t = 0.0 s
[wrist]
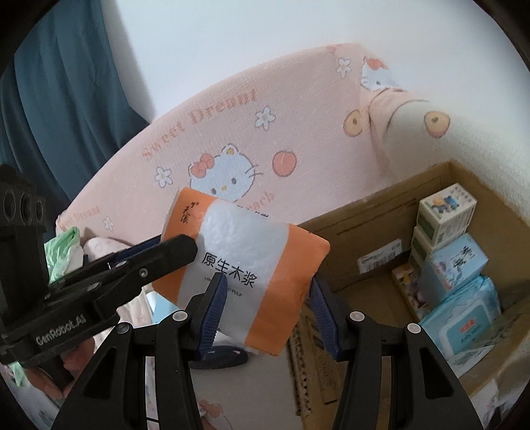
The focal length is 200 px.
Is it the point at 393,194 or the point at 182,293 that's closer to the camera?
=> the point at 182,293
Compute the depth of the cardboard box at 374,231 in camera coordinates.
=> 258mm
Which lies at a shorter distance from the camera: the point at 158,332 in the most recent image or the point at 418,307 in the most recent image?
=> the point at 158,332 in the most recent image
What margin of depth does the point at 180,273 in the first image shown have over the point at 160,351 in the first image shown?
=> 78mm
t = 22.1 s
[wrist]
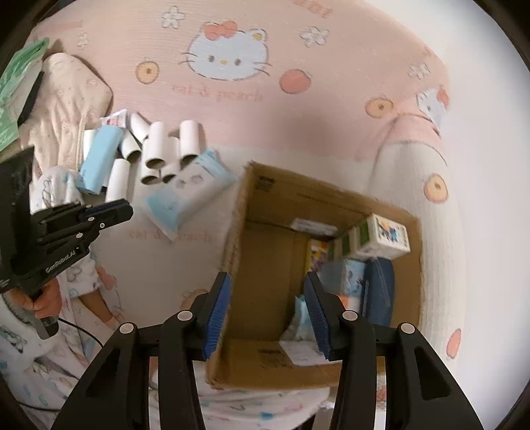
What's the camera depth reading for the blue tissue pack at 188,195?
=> 350mm
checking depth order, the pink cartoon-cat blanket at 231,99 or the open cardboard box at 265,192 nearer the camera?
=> the open cardboard box
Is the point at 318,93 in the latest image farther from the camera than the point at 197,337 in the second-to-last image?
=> yes
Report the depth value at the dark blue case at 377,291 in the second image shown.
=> 262mm
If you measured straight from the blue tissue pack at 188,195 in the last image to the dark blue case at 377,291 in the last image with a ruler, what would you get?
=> 357mm
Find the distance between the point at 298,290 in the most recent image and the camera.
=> 353mm
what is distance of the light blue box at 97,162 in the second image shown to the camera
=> 294mm
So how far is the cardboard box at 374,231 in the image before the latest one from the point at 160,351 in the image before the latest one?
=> 282mm
